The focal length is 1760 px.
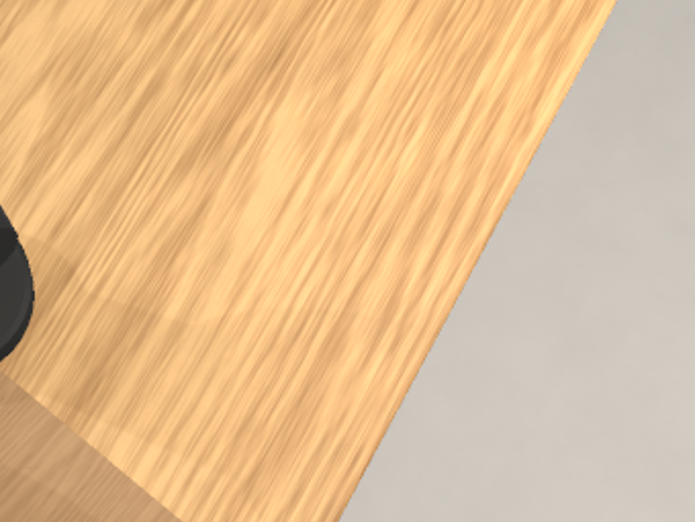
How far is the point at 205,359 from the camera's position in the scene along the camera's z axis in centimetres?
128.5

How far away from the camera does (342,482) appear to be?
4.150 feet

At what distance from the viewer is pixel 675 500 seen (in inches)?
76.61

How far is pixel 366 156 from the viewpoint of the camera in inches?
53.09
